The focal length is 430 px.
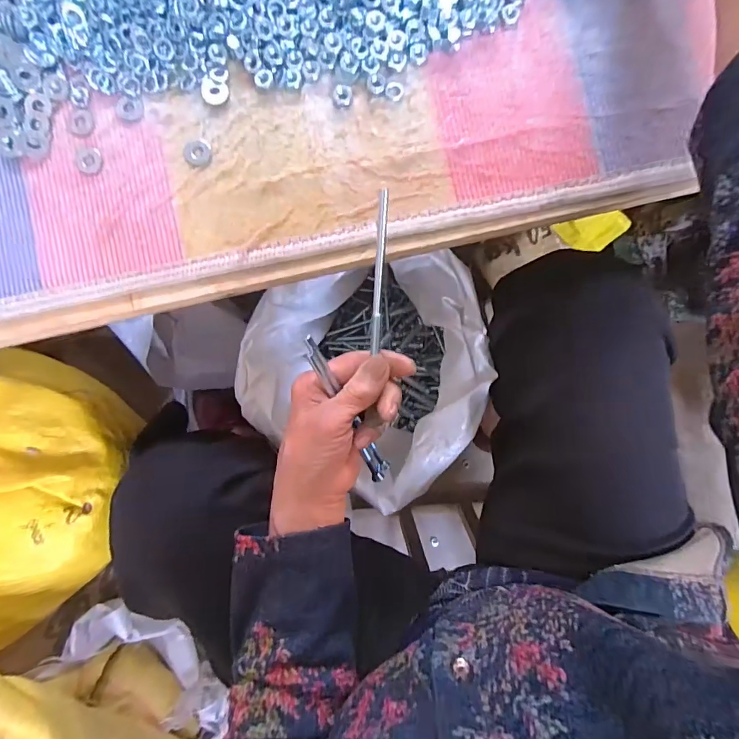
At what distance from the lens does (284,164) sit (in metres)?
0.316

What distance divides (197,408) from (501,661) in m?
0.680

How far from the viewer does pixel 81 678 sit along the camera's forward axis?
45.2 cm

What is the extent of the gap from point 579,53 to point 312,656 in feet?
1.575

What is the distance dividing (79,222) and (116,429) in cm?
21.1

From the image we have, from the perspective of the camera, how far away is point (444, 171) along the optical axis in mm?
316

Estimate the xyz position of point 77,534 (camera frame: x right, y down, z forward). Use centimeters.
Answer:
(-26.8, 15.1, 40.0)

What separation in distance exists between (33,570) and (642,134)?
610 millimetres

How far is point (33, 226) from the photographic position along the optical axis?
0.314 m

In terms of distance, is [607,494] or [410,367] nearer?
[410,367]

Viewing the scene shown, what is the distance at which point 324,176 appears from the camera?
0.317 metres

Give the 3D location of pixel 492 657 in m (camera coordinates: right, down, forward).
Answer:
(0.073, 0.171, 0.259)

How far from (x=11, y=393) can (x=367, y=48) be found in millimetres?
410

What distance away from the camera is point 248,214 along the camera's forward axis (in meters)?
0.312

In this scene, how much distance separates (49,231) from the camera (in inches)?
12.30

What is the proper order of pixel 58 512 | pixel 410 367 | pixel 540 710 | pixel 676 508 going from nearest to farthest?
pixel 540 710 → pixel 410 367 → pixel 676 508 → pixel 58 512

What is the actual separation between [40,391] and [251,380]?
18.4cm

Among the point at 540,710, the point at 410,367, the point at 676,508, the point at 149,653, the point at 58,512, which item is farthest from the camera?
the point at 149,653

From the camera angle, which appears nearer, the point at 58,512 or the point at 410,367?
the point at 410,367

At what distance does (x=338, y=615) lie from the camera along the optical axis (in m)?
0.330

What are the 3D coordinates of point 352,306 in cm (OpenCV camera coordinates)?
(-2.8, -10.2, 70.1)

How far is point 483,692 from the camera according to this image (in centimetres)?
24.0

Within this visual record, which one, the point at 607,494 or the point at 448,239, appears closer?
the point at 448,239
